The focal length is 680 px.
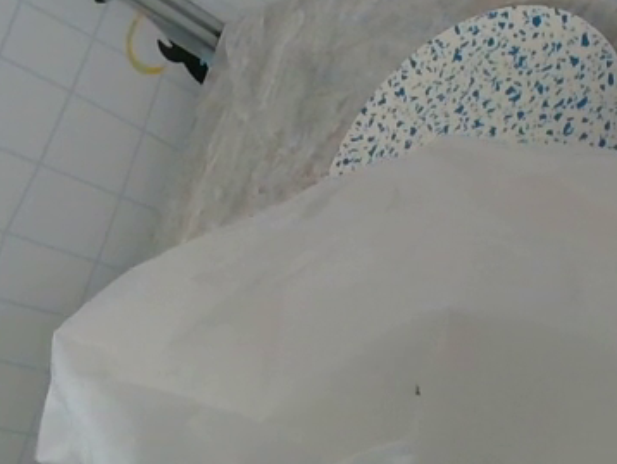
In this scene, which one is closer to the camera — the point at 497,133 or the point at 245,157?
the point at 497,133

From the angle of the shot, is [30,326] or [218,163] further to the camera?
[30,326]

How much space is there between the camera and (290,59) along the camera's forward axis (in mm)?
691

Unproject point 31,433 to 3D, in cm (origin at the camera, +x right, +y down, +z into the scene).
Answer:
(-31.0, 22.8, 77.8)

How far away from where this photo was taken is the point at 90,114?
82.0cm

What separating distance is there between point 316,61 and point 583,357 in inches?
17.85

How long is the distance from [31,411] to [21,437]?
29mm

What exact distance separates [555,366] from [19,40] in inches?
27.95

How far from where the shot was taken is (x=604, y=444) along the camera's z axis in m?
0.25

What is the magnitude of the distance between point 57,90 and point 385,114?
1.466ft

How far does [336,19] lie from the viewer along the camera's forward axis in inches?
25.54

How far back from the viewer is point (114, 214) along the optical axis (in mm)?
835

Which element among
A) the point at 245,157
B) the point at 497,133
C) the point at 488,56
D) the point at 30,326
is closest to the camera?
the point at 497,133

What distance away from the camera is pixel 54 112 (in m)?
0.80

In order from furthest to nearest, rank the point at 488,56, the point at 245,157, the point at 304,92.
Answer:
the point at 245,157, the point at 304,92, the point at 488,56

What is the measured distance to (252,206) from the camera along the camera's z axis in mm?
638

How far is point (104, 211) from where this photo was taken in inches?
32.55

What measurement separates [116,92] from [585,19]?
58.8 cm

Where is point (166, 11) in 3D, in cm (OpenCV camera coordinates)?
(-17.1, -26.8, 85.2)

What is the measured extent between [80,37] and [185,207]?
0.25 meters

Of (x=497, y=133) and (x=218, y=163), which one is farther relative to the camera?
(x=218, y=163)

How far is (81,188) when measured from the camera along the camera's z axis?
81.3 centimetres

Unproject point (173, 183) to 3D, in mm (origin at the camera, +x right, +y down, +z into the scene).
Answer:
(-154, -55, 797)
